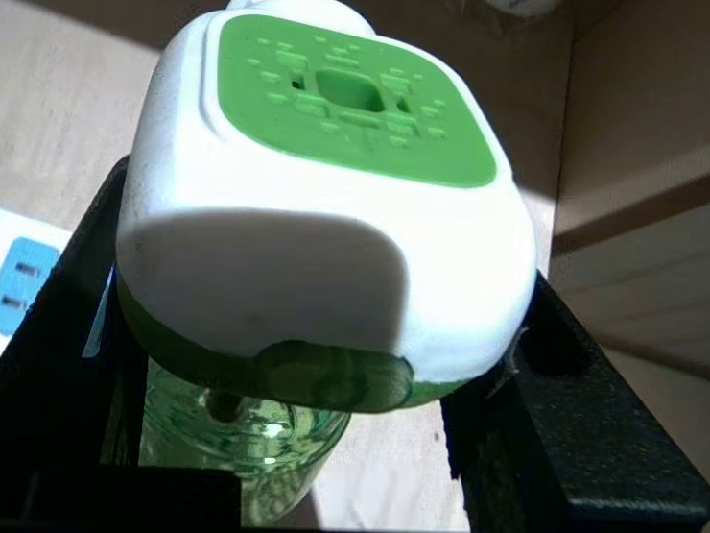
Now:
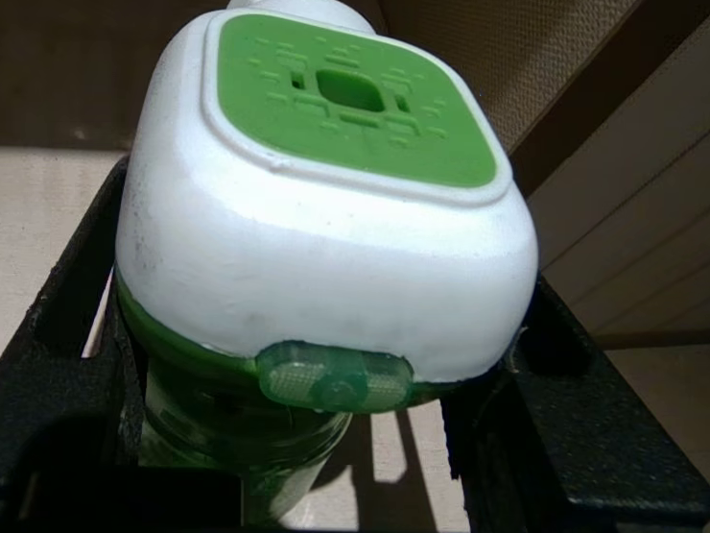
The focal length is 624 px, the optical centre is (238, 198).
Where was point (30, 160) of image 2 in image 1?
hidden
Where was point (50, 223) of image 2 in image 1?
hidden
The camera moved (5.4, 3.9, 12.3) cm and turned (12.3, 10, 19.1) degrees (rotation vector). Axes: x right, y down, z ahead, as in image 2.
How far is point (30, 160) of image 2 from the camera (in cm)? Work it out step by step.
In image 1: hidden, so can't triangulate
Estimated depth ≈ 20.0 cm
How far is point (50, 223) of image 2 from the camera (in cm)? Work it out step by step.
In image 1: hidden, so can't triangulate
Estimated depth ≈ 18.9 cm
